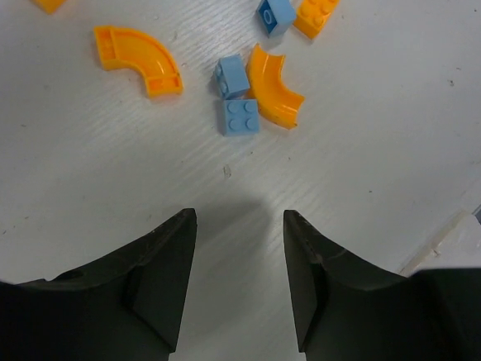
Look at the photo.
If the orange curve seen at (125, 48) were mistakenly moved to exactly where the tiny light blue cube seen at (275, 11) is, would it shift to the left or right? right
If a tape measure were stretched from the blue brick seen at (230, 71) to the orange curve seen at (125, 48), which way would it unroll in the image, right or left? left
